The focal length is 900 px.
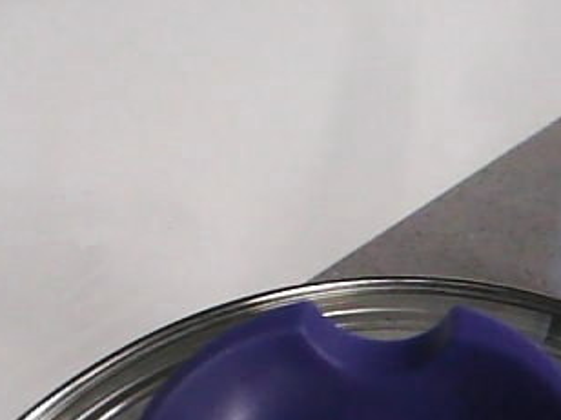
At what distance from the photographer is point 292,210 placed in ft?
1.773

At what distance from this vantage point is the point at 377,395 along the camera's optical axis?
0.419ft

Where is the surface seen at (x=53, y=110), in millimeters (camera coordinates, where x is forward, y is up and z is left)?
(393, 42, 95)

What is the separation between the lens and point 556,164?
707mm

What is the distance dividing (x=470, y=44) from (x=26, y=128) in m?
0.341

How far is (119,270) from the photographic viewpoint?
0.457m

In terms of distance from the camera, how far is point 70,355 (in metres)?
0.454

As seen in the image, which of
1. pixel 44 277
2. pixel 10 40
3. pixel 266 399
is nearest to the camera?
pixel 266 399

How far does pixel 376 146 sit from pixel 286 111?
0.098m

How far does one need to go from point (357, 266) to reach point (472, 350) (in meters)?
0.469

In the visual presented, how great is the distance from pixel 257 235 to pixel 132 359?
326 millimetres

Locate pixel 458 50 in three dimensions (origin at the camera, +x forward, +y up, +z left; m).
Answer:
(0.611, 0.109, -0.121)

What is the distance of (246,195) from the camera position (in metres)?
0.505

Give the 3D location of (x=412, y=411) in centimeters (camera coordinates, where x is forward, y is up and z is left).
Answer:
(12.5, -2.9, -1.9)

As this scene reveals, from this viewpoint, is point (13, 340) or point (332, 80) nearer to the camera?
point (13, 340)

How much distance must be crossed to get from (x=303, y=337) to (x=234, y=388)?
0.50 inches

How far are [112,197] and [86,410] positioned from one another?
247mm

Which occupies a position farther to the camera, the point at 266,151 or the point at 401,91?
the point at 401,91

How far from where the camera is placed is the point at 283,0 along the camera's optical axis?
0.469 meters

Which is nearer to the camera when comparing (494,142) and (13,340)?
(13,340)

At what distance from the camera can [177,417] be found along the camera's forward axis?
122mm

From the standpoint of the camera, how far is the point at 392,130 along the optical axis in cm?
58.8

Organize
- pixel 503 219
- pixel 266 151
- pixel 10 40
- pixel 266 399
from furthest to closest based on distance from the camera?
1. pixel 503 219
2. pixel 266 151
3. pixel 10 40
4. pixel 266 399
